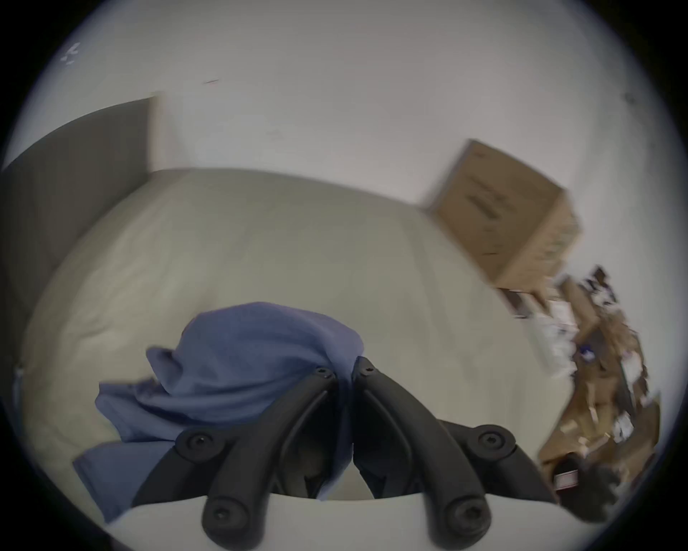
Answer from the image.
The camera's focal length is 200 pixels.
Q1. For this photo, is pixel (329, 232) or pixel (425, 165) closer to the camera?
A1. Pixel (329, 232).

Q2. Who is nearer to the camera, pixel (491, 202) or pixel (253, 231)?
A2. Pixel (253, 231).

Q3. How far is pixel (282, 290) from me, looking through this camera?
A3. 37.4 centimeters.

